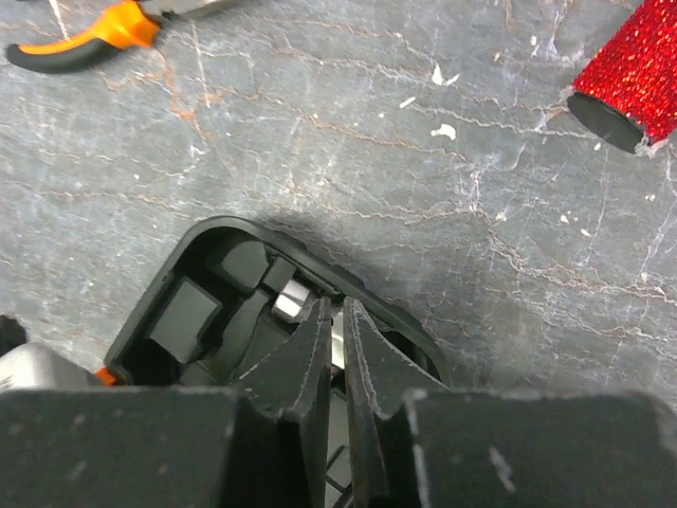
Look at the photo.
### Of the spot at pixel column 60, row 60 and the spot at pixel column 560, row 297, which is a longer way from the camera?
The spot at pixel column 60, row 60

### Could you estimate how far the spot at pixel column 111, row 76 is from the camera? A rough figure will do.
About 250 mm

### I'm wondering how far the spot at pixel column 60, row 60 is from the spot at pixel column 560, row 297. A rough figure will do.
About 275 mm

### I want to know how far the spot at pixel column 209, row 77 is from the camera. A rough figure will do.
About 235 mm

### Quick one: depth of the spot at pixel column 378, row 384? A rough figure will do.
About 79 mm

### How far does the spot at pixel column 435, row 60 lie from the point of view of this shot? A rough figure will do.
About 206 mm

